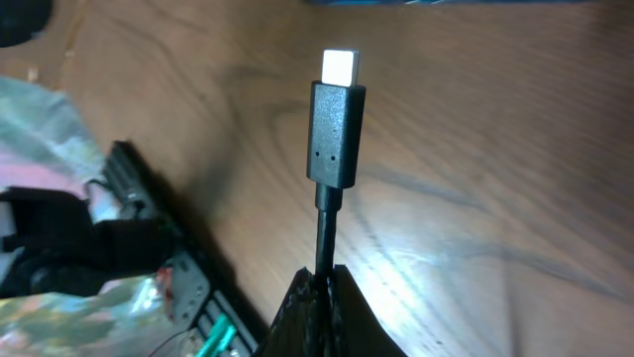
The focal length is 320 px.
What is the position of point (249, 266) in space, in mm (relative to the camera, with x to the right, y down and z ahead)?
(-65, 89, 323)

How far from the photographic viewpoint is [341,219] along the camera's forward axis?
27.0cm

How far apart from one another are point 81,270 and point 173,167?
167 millimetres

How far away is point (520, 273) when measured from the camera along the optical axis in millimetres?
196

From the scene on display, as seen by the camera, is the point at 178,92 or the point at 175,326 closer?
the point at 175,326

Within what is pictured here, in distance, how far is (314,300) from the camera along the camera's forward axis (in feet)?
0.24

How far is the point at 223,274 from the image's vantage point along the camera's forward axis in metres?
0.34

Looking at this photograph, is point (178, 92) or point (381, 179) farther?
point (178, 92)

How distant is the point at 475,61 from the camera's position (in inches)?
8.74

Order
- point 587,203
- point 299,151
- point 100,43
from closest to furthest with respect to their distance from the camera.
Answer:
point 587,203 < point 299,151 < point 100,43

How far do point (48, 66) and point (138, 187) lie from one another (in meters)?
0.48

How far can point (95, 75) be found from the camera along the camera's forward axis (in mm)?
576

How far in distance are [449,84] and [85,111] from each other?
2.072ft

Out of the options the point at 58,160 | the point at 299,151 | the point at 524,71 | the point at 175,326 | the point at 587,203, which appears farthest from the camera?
the point at 58,160

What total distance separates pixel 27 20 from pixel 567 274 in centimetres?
30.1

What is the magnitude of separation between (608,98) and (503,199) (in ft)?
0.26

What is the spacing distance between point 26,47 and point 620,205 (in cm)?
90.3

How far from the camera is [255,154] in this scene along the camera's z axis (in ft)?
1.09

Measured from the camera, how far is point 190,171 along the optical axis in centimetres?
39.2

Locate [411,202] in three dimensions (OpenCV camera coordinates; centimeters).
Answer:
(7.2, 1.9, 23.8)

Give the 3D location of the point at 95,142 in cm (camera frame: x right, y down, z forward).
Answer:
(-37.8, -6.0, 55.2)

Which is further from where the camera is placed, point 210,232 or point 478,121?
point 210,232

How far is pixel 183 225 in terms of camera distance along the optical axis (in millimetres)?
373
